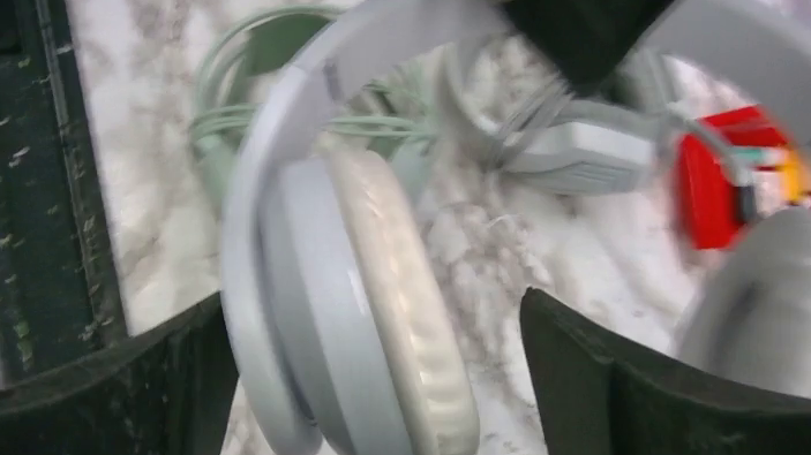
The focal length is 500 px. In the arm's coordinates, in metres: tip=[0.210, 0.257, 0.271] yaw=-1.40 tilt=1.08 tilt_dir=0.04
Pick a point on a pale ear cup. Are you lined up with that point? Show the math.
Pale ear cup: pixel (408, 308)
Where the gripper would land if lowered vertically: (381, 299)
Error right in the image ≈ -0.002 m
Error up in the image ≈ -0.004 m
Image right, in the arm's axes = (cos(yaw), sin(yaw)) = (cos(-1.40), sin(-1.40)) = (0.170, -0.985)
Image up, in the arm's axes = (-sin(yaw), cos(yaw)) = (0.985, 0.170)
Move = error right · image right + error up · image up = -0.002 · (0.170, -0.985) + (-0.004) · (0.985, 0.170) = (-0.004, 0.001) m
Goal = tip + move = (0.210, 0.257) + (-0.004, 0.001) = (0.206, 0.258) m
Distance to move = √((-0.004)² + 0.001²) = 0.004 m
Lined up (within 0.02 m)? 0.004 < 0.02, so yes
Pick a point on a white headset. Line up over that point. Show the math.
White headset: pixel (351, 365)
Where the gripper would land if lowered vertically: (381, 299)
Error right in the image ≈ -0.014 m
Error up in the image ≈ -0.016 m
Image right, in the arm's axes = (cos(yaw), sin(yaw)) = (cos(-1.40), sin(-1.40)) = (0.170, -0.985)
Image up, in the arm's axes = (-sin(yaw), cos(yaw)) = (0.985, 0.170)
Move = error right · image right + error up · image up = -0.014 · (0.170, -0.985) + (-0.016) · (0.985, 0.170) = (-0.018, 0.011) m
Goal = tip + move = (0.210, 0.257) + (-0.018, 0.011) = (0.192, 0.268) m
Distance to move = √((-0.018)² + 0.011²) = 0.021 m
Lined up to begin with (within 0.02 m)? 0.021 ≥ 0.02, so no
